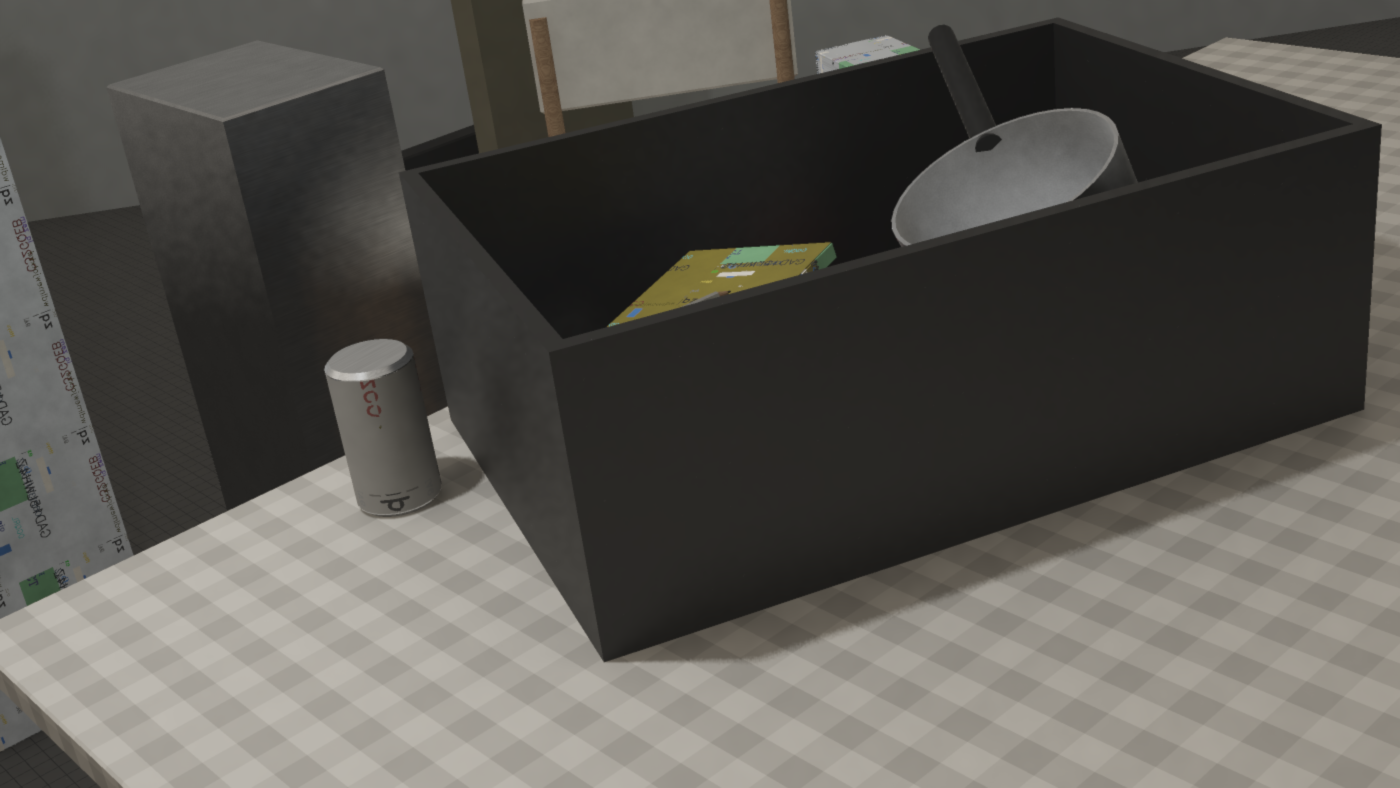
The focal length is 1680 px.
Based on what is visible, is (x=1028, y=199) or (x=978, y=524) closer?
(x=978, y=524)

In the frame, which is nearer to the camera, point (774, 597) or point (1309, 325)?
point (774, 597)

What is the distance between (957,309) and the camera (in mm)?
1069

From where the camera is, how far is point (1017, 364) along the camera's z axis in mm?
1103

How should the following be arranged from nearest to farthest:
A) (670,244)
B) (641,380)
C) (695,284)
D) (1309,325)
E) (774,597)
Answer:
(641,380) → (774,597) → (1309,325) → (695,284) → (670,244)

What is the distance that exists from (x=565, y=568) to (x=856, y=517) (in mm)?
195

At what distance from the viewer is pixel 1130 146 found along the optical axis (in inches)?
55.48

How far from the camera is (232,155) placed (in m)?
2.35

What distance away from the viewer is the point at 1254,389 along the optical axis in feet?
3.91

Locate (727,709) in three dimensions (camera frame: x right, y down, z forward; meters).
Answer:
(0.017, 0.190, 1.011)

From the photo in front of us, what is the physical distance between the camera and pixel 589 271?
139.2cm

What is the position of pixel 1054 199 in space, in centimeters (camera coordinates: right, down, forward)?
(27.0, -14.8, 127.5)

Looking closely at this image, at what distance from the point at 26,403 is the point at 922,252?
169.3 centimetres

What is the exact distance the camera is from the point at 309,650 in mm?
1123

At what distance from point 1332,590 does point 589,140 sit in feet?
2.16

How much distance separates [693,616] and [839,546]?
0.354 feet

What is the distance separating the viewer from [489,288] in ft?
3.57

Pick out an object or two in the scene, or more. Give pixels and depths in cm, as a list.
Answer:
- can (384, 427): 123.6 cm
